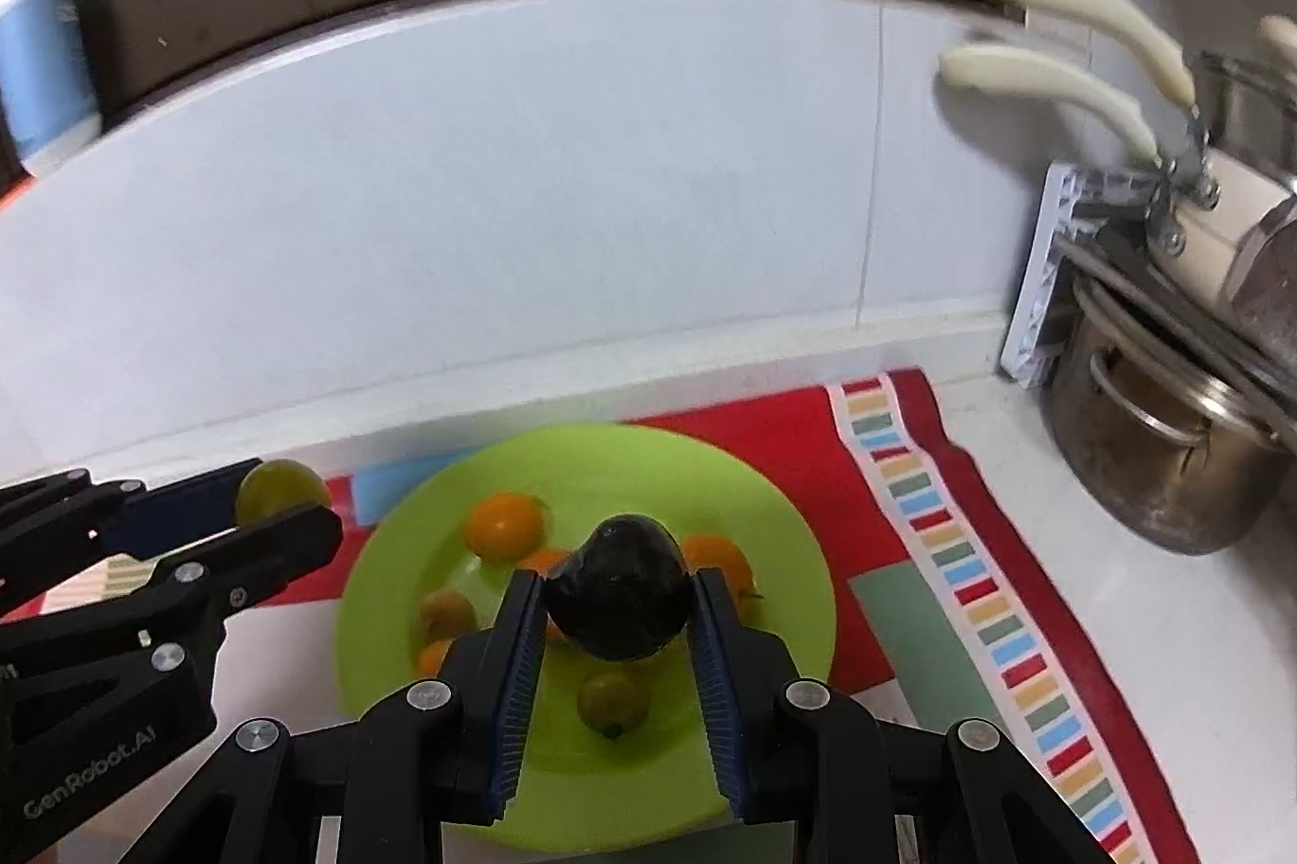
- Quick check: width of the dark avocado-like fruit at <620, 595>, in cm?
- About 2.8 cm across.
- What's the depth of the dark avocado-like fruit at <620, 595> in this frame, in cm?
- It's roughly 10.4 cm from the lens.
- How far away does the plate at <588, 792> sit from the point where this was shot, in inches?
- It's roughly 7.0 in from the lens.
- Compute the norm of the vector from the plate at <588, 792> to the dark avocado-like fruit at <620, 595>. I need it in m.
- approx 0.124 m
